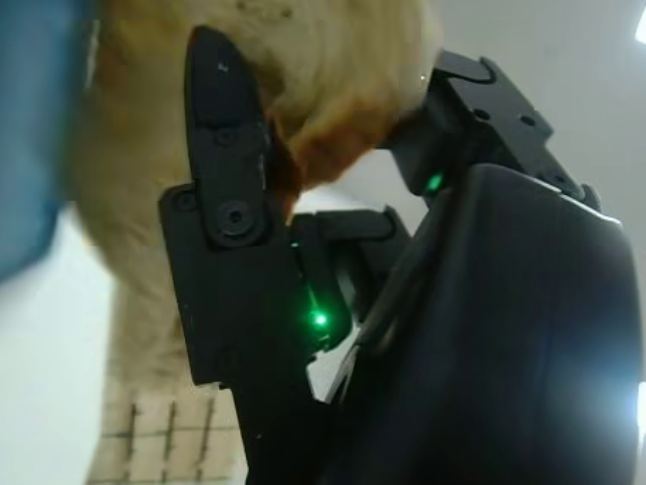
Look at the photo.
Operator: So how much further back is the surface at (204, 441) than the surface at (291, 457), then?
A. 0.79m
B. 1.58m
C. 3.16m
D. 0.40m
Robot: C
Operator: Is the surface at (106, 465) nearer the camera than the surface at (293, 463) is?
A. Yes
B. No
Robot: B
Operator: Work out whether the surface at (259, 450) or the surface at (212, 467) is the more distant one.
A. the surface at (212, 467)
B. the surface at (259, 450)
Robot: A
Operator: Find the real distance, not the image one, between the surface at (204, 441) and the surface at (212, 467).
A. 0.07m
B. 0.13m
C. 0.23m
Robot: C
